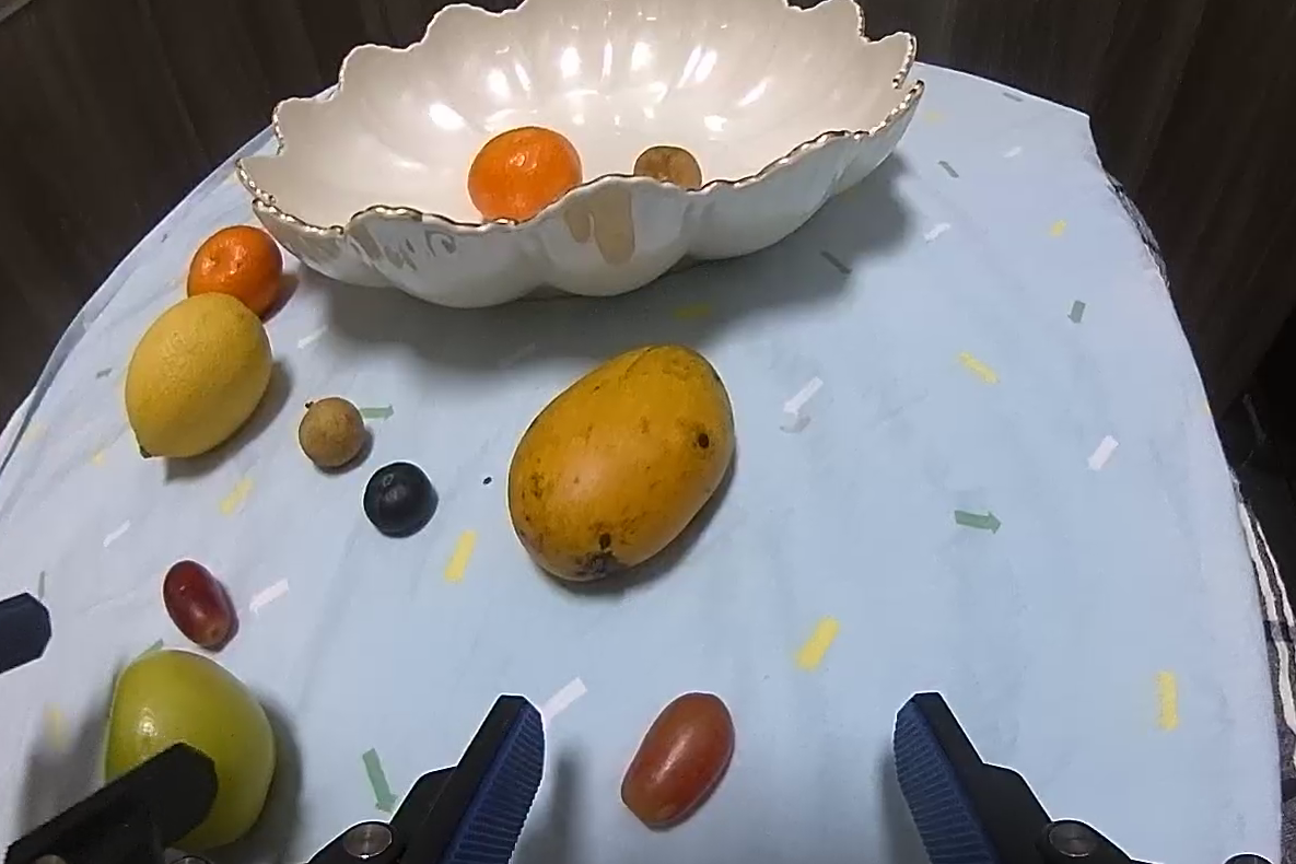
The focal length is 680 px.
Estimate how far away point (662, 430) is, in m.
0.157
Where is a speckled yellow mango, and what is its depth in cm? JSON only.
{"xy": [619, 463], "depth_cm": 15.1}
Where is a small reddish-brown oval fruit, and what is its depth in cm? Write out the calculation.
Pixel: (686, 749)
Edge pixels: (645, 736), (716, 783)
Apparent span = √((716 - 645)² + (783 - 736)²) = 85 px
Real span ≈ 1.8 cm
Depth = focal length × real span / apparent span = 680 × 1.8 / 85 = 14.4 cm
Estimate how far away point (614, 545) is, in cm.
15.1
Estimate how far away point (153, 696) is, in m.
0.107
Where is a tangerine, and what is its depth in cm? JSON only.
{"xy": [528, 166], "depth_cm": 22.0}
